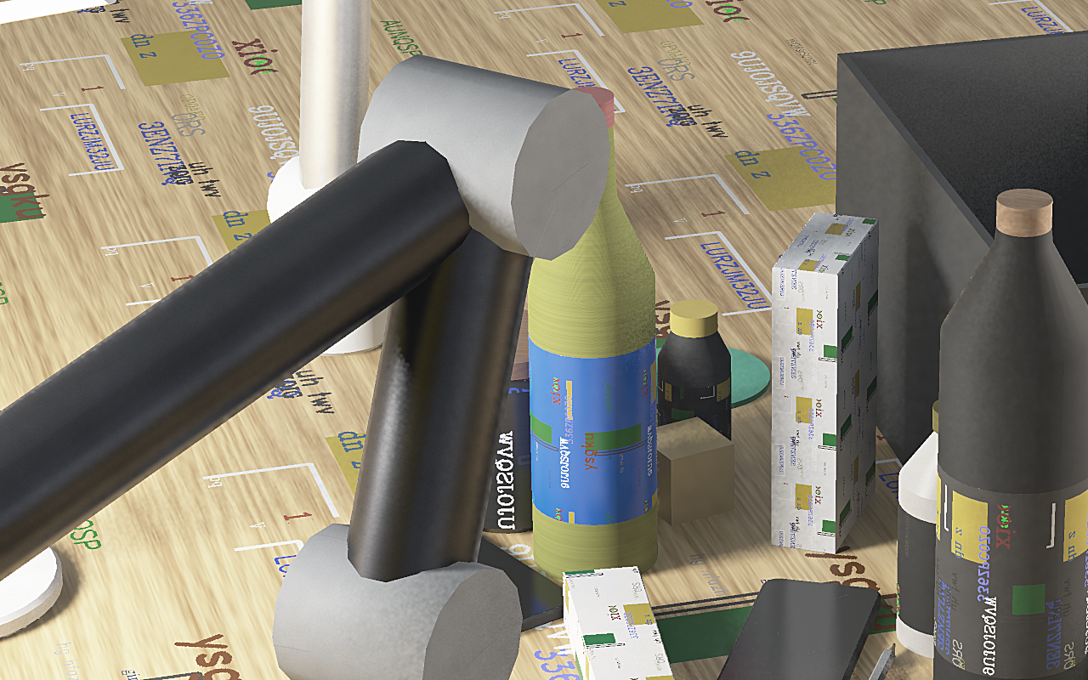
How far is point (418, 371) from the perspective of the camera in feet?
7.165

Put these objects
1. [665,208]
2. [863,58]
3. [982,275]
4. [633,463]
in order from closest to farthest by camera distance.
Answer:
1. [982,275]
2. [633,463]
3. [863,58]
4. [665,208]

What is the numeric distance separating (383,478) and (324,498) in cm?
51.5

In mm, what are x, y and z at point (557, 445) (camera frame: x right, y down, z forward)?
(8, 63, 2562)

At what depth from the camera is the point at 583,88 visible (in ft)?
8.247

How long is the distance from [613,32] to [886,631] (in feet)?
3.397

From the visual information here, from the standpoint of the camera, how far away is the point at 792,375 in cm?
258.2

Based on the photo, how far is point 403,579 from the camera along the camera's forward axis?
7.199ft

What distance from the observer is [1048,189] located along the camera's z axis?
9.362 feet

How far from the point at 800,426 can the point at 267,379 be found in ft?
1.792

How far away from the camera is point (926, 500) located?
2.461 m

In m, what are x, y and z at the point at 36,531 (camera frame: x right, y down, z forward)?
(-0.247, 0.093, 2.086)

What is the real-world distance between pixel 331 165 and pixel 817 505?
1.479 ft

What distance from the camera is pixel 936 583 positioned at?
2414 millimetres

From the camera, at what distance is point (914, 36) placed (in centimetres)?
344.5

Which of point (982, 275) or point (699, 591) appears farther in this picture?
point (699, 591)

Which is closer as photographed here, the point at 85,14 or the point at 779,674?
the point at 779,674

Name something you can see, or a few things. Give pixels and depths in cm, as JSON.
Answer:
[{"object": "cube", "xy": [694, 472], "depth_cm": 265.5}]
